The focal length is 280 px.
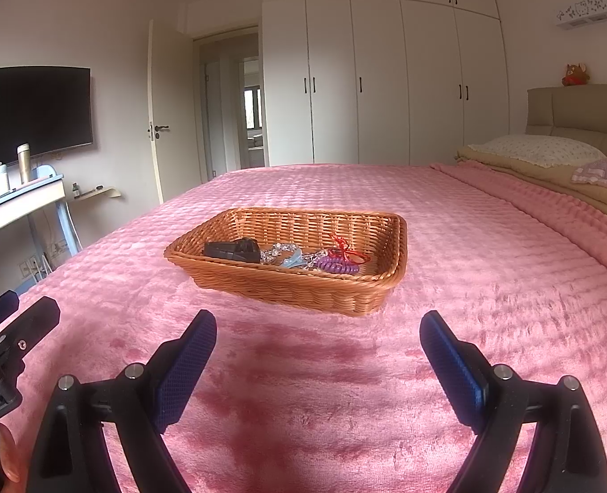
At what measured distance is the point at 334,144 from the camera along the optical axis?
6.691 feet

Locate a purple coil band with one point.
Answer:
(339, 264)

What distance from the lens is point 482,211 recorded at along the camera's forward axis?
0.586m

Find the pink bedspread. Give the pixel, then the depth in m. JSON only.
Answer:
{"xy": [477, 264], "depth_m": 0.352}

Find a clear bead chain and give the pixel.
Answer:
(276, 252)

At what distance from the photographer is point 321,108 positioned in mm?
1934

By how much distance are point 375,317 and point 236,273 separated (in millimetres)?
153

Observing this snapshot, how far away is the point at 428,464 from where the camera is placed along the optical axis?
12.0 cm

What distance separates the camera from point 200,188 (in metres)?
1.025

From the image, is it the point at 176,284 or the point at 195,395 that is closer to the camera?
the point at 195,395

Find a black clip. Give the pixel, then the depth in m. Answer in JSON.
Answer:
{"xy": [231, 248], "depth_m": 0.328}

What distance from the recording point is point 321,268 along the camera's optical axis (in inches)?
12.61

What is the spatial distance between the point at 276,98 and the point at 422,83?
1161mm

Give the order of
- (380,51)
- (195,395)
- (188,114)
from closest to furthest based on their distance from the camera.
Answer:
(195,395), (380,51), (188,114)

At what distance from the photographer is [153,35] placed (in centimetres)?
160.7

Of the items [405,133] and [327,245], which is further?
[405,133]

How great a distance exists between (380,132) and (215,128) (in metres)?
2.760

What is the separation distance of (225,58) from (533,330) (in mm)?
4413

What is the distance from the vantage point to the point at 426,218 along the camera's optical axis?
0.554 m

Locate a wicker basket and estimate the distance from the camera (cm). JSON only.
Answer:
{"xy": [294, 285], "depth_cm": 27.3}

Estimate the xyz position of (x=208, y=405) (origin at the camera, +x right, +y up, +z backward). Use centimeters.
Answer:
(-7.6, -12.5, -18.2)

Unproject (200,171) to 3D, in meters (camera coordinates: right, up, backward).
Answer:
(-1.182, 0.845, -2.915)
